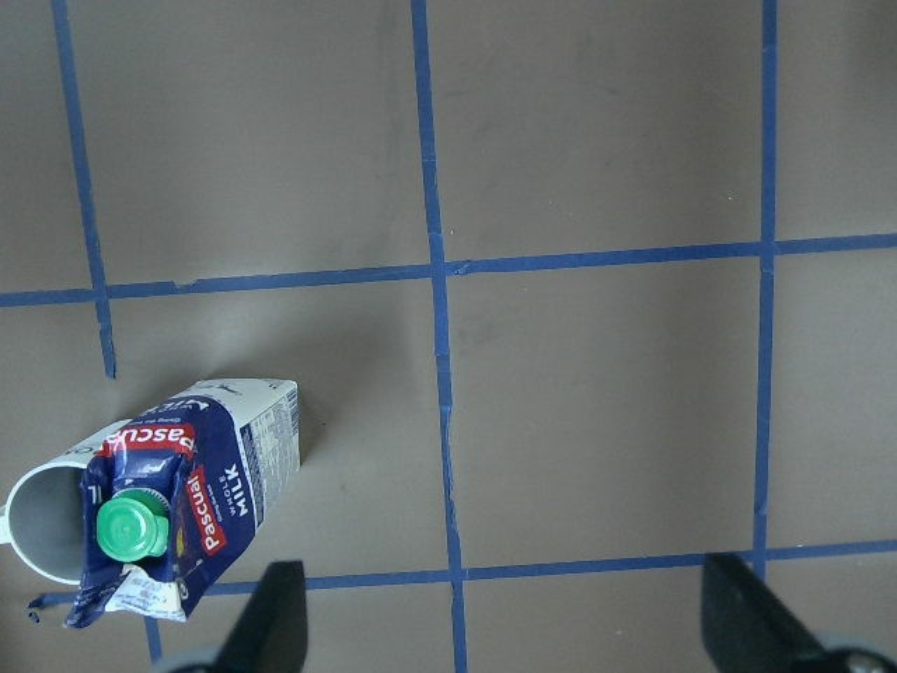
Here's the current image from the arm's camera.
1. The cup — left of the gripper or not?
Yes.
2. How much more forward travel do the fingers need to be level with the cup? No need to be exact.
About 25 centimetres.
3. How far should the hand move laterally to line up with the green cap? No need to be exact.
Left: 16 centimetres.
